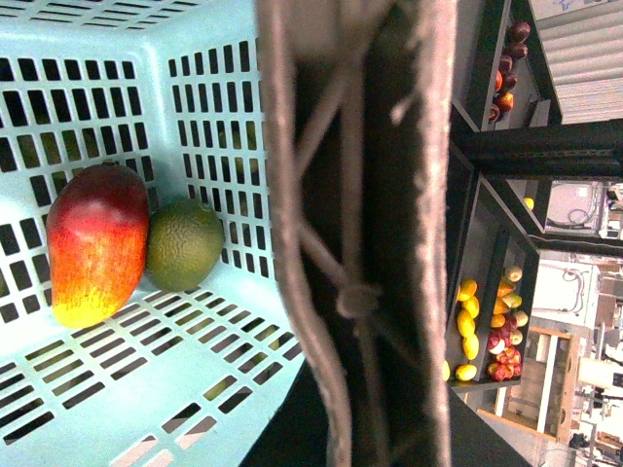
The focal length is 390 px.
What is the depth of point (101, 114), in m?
0.277
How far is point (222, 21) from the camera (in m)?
0.246
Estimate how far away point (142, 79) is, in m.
0.292
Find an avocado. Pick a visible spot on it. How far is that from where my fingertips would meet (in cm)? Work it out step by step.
Where the fingertips would meet: pixel (350, 309), depth ~ 10.2 cm
Avocado: pixel (186, 244), depth ~ 27.9 cm
Ahead = object depth - fingertip depth = 27.9 - 10.2 = 17.7 cm
Right of the fingertips ~ -10.0 cm
Down from the fingertips ~ -1.4 cm
Total distance = sqrt(ahead**2 + right**2 + down**2) = sqrt(17.7**2 + (-10.0)**2 + (-1.4)**2) = 20.4 cm
